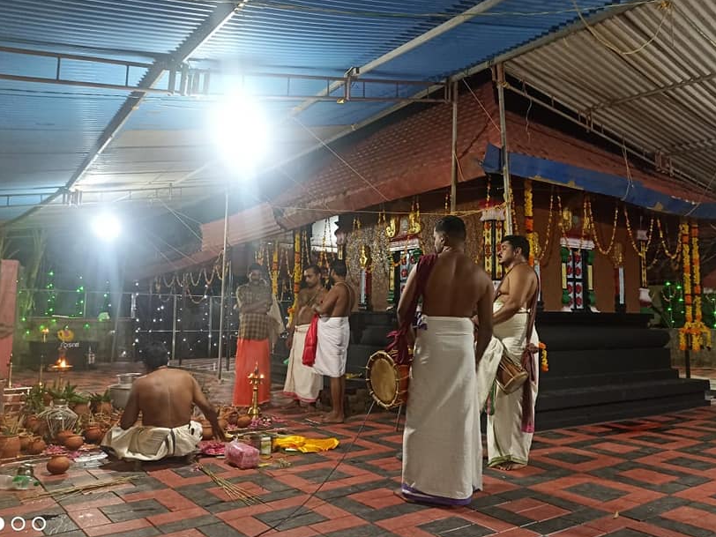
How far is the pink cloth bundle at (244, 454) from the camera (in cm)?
482.0
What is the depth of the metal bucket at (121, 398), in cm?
700.8
